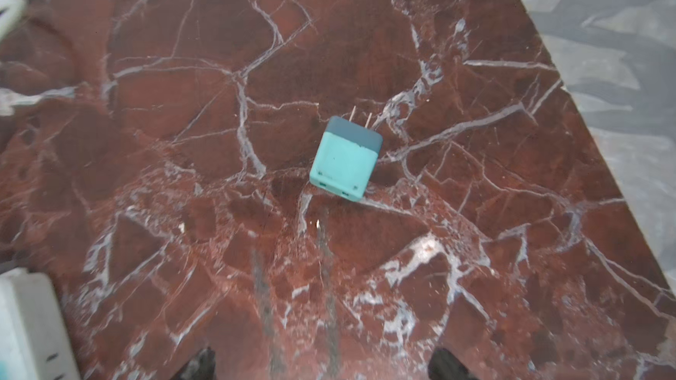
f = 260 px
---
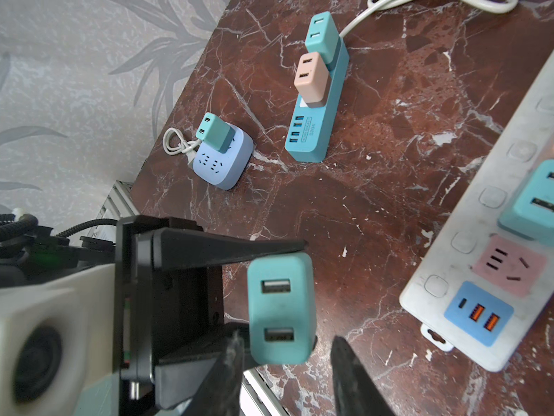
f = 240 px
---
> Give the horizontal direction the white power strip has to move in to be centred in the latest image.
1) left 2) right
1
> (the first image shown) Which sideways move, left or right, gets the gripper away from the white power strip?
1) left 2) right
2
